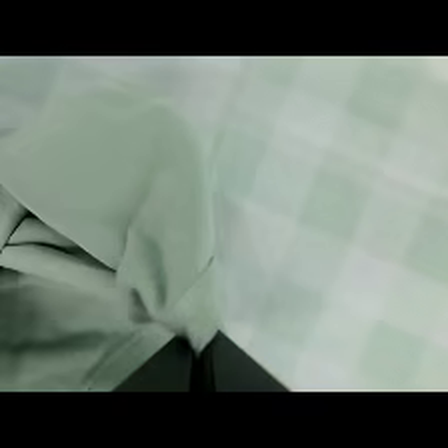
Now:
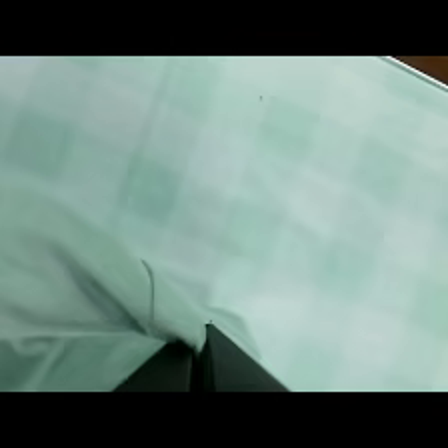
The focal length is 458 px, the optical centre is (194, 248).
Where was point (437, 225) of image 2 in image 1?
out of view
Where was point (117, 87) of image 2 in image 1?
out of view
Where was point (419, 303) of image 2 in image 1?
out of view
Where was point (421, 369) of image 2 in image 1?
out of view
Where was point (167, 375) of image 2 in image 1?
on the gripper
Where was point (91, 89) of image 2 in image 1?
out of view
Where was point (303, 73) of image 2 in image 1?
out of view
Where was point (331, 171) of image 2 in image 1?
out of view
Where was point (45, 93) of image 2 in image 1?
out of view
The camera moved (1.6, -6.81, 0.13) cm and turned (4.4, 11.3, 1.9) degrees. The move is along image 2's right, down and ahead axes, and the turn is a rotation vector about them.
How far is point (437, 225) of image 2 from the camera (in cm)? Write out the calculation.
In image 1: out of view, so can't triangulate
Estimated depth: about 36.5 cm
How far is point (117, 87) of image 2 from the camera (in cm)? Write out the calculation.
In image 1: out of view, so can't triangulate
Estimated depth: about 32.4 cm
